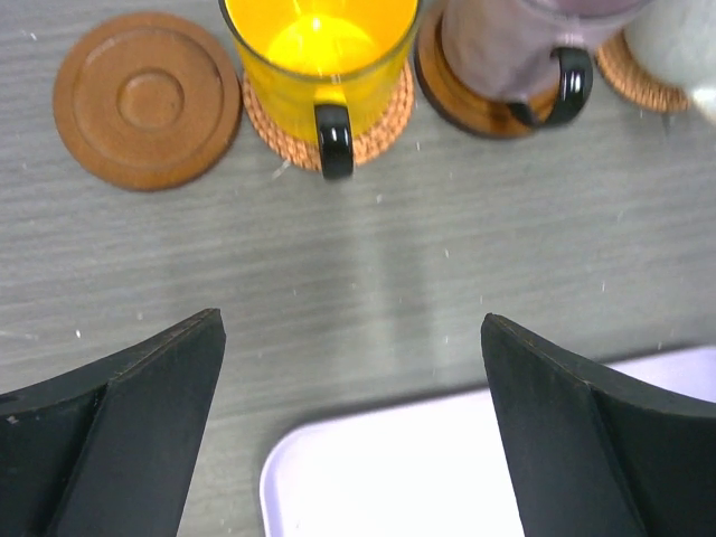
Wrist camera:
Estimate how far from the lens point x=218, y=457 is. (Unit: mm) 253
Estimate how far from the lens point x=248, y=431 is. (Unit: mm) 255
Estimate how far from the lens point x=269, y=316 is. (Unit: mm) 262
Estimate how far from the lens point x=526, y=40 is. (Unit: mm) 204
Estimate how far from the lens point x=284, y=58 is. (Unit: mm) 251
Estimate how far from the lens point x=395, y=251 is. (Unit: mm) 270
